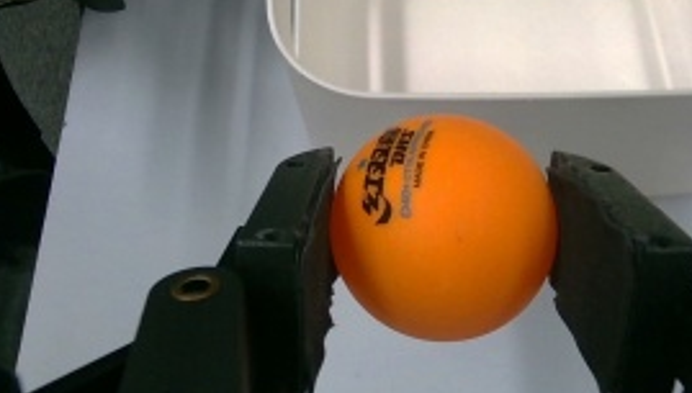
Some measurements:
Operator: Give me the depth of the orange ping-pong ball at (441,227).
(A) 4.3 centimeters
(B) 8.1 centimeters
Robot: (B)
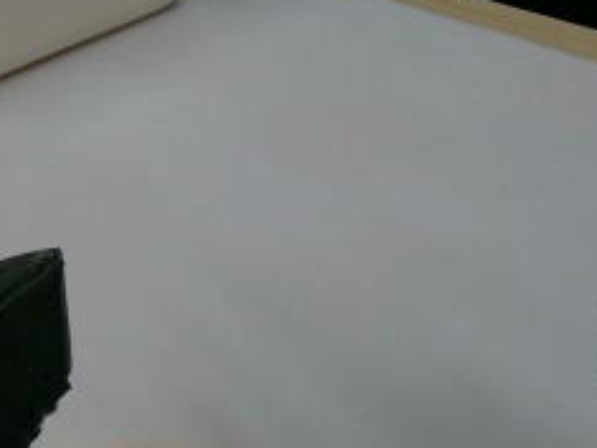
Operator: Give me the depth of pixel (342,401).
(A) 20.2 centimeters
(B) 12.2 centimeters
(C) 33.4 centimeters
(D) 55.3 centimeters
Robot: (A)
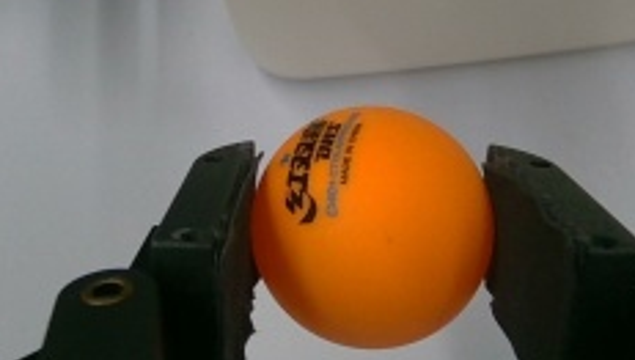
Operator: Give me the depth of the orange ball at (369,226).
(A) 24.9 centimeters
(B) 8.0 centimeters
(C) 17.1 centimeters
(D) 11.7 centimeters
Robot: (B)
